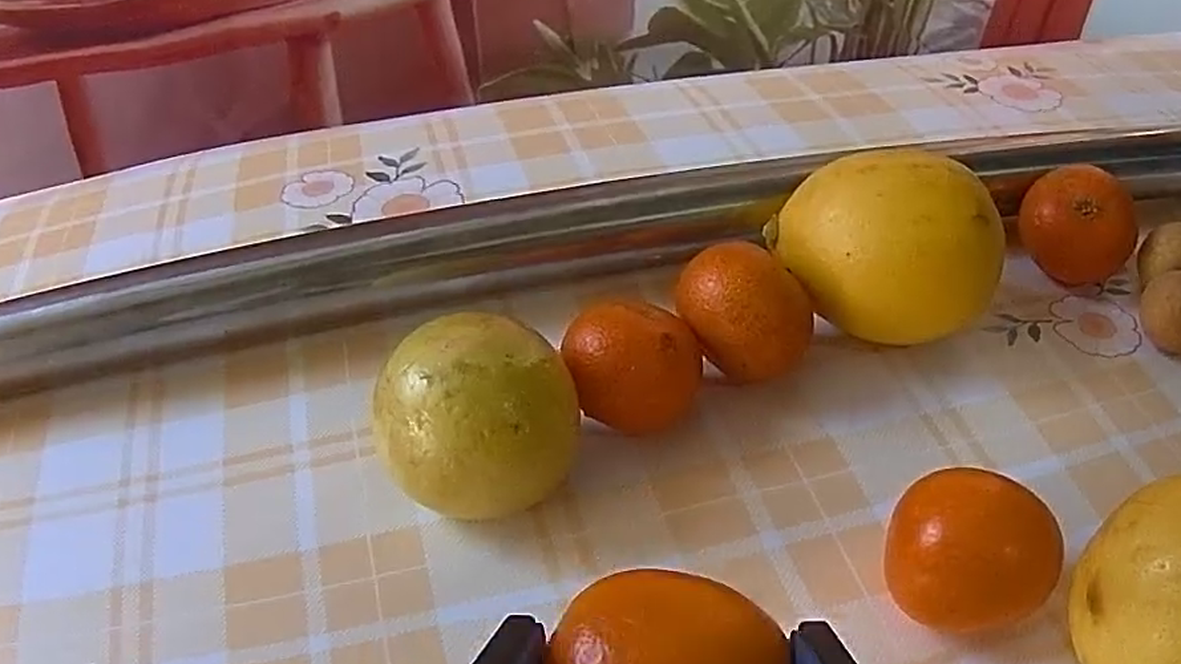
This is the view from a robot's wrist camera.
Would a block dropped immediately to the image-left of the large lemon located at column 889, row 249 crowd the space between the large lemon located at column 889, row 249 and the long metal pole located at column 441, row 279?
Answer: yes
Panning a tight window horizontally from the green-yellow citrus located at column 477, row 415 toward the large lemon located at column 889, row 249: is that a pan to the left or right?
Answer: right
